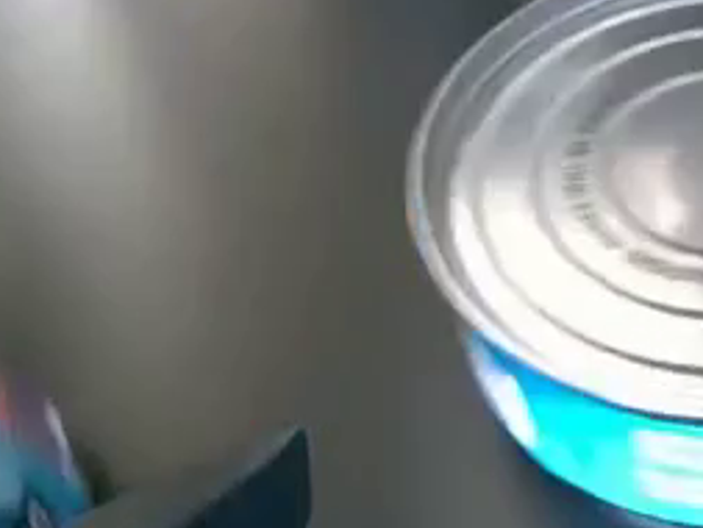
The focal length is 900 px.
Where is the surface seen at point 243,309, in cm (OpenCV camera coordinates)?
(-1.7, 0.8, 15.4)

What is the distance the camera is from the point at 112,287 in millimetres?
166

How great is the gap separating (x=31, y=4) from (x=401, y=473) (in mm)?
162

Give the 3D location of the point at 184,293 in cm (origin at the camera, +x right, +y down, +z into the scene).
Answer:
(-2.6, 0.5, 16.0)

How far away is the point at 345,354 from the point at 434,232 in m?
0.047

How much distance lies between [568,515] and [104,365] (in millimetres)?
80

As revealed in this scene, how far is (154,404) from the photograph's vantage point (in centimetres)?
14.7

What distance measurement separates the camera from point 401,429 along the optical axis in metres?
0.130

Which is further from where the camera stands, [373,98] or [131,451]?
[373,98]

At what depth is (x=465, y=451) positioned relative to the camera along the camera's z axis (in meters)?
0.125

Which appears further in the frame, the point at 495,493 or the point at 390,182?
the point at 390,182

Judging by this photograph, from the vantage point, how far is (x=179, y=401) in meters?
0.146

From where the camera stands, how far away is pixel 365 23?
0.195m

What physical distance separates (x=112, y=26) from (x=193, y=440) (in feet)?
0.378

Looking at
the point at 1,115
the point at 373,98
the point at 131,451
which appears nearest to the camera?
the point at 131,451

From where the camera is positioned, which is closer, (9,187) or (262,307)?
(262,307)

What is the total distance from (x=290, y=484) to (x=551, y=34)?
0.064 m

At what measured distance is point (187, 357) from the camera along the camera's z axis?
0.496 feet

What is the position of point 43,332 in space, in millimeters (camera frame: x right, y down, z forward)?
(-49, 12, 164)

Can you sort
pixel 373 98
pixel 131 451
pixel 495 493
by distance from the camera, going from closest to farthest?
pixel 495 493, pixel 131 451, pixel 373 98

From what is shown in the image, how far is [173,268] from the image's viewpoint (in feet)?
0.540

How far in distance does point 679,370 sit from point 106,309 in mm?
106

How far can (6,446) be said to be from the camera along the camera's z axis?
0.381 ft
